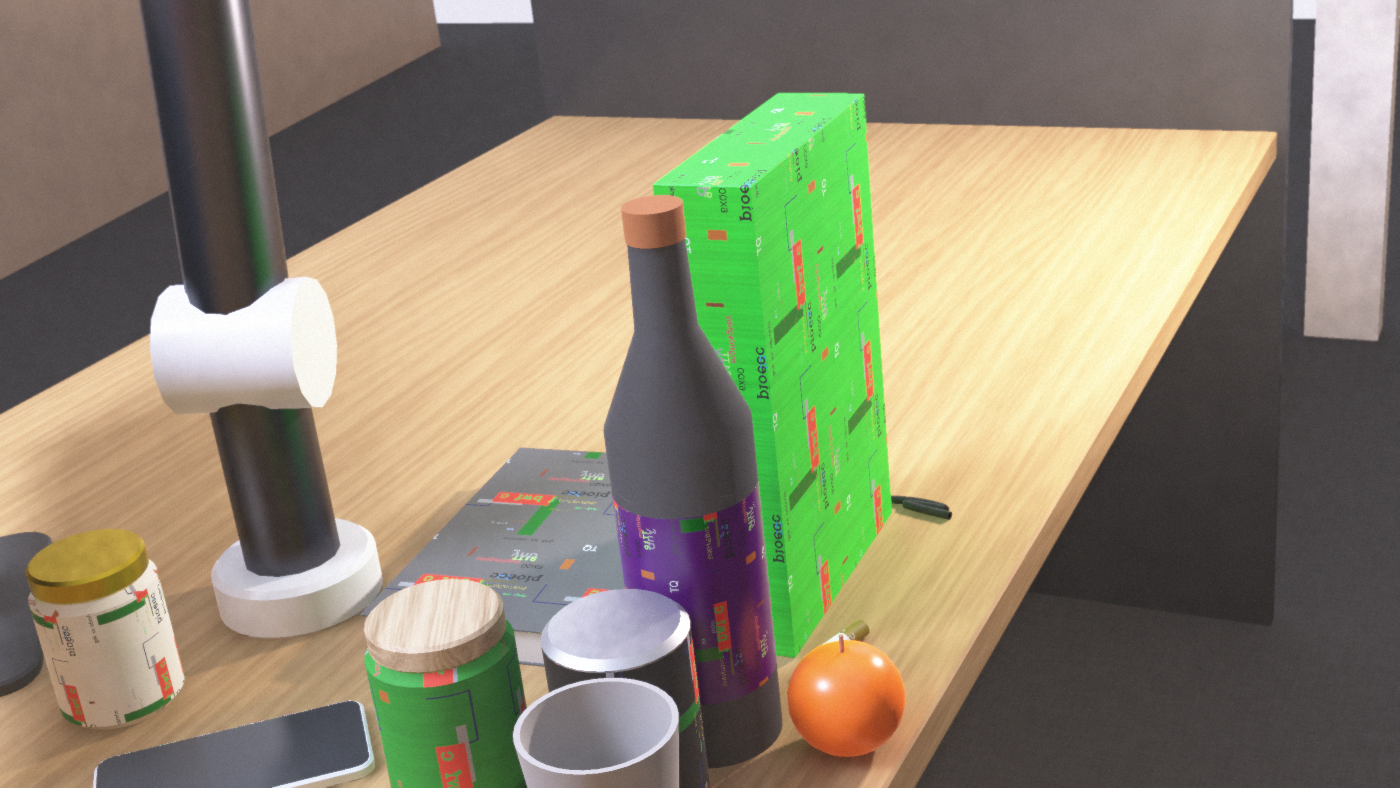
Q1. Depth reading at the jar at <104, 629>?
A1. ~3.2 feet

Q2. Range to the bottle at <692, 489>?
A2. ~2.8 feet

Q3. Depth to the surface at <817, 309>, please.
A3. ~3.3 feet

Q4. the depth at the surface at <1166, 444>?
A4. ~6.8 feet

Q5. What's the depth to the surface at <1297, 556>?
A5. ~7.4 feet

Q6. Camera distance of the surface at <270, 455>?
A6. ~3.5 feet

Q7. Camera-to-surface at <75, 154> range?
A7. ~13.7 feet

